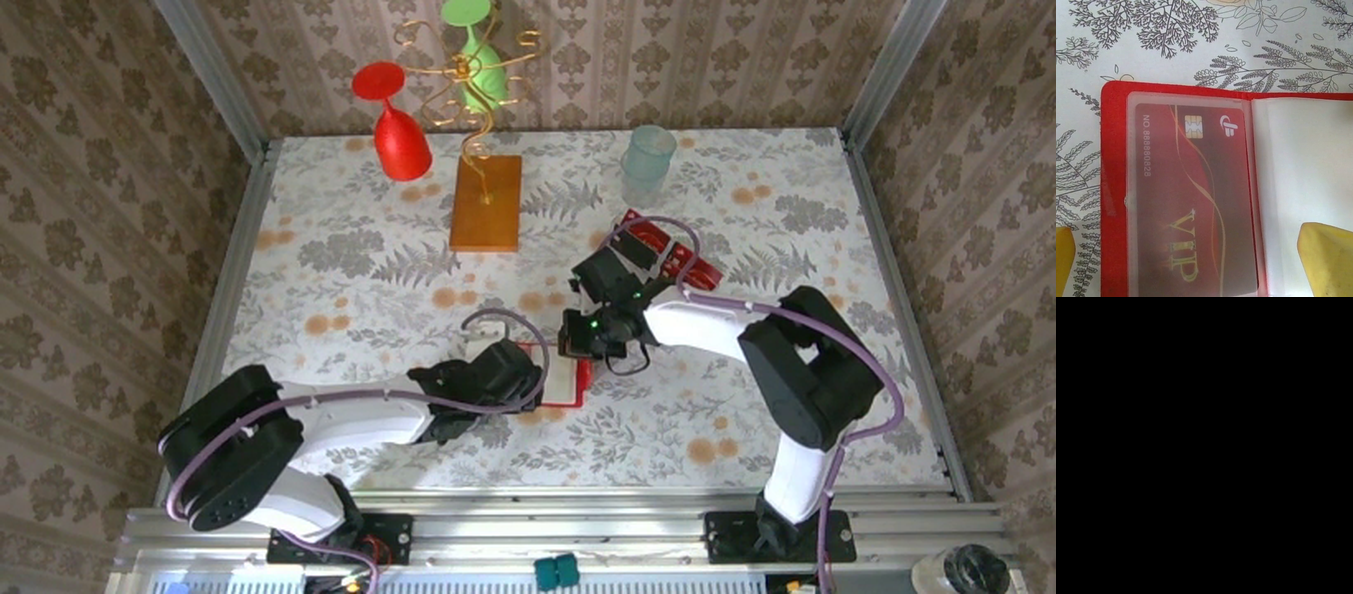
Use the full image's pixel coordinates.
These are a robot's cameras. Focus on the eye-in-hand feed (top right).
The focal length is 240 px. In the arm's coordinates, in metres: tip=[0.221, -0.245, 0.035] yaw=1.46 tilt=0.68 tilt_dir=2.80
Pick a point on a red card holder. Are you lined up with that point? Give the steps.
Red card holder: at (1114, 186)
Where the gripper would land if it went straight down: (1181, 233)
Error right in the picture ≈ -0.028 m
Error up in the picture ≈ 0.020 m
Picture right, in the arm's axes = (cos(yaw), sin(yaw)) = (cos(1.46), sin(1.46)) = (0.111, 0.994)
Picture up, in the arm's axes = (-sin(yaw), cos(yaw)) = (-0.994, 0.111)
Move = error right × picture right + error up × picture up = -0.028 × (0.111, 0.994) + 0.020 × (-0.994, 0.111) = (-0.023, -0.026) m
Target = tip + move = (0.221, -0.245) + (-0.023, -0.026) = (0.198, -0.271) m
Length of the move = √((-0.023)² + (-0.026)²) = 0.035 m
Lined up (within 0.02 m)? 0.035 ≥ 0.02, so no
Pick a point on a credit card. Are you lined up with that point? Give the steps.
Credit card: at (1191, 205)
Where the gripper would land if it went straight down: (1181, 233)
Error right in the picture ≈ 0.005 m
Error up in the picture ≈ 0.012 m
Picture right, in the arm's axes = (cos(yaw), sin(yaw)) = (cos(1.46), sin(1.46)) = (0.111, 0.994)
Picture up, in the arm's axes = (-sin(yaw), cos(yaw)) = (-0.994, 0.111)
Move = error right × picture right + error up × picture up = 0.005 × (0.111, 0.994) + 0.012 × (-0.994, 0.111) = (-0.011, 0.006) m
Target = tip + move = (0.221, -0.245) + (-0.011, 0.006) = (0.210, -0.239) m
Length of the move = √((-0.011)² + 0.006²) = 0.013 m
Lined up (within 0.02 m)? 0.013 < 0.02, so yes
